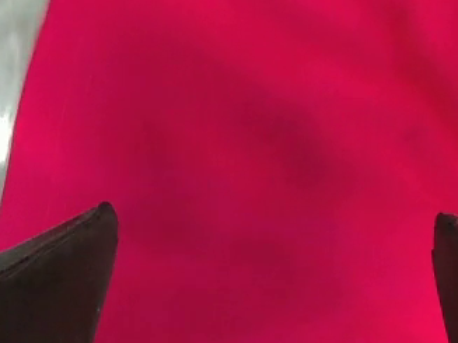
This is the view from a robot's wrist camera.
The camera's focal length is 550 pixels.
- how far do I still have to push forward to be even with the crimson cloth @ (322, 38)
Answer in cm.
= 9.3
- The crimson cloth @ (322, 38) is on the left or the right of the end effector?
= right
